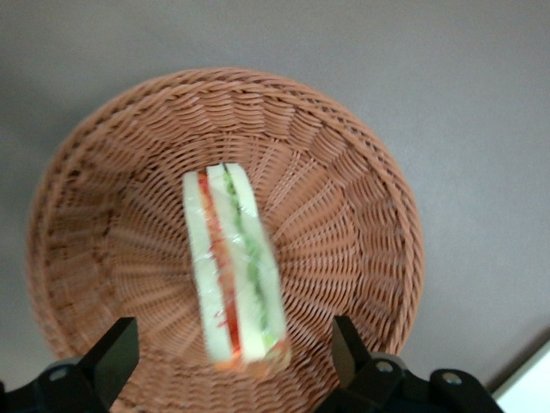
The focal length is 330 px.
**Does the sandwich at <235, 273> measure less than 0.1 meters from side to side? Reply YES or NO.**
YES

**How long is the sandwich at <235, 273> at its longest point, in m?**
approximately 0.147 meters

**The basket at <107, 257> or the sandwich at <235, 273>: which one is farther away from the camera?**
the basket

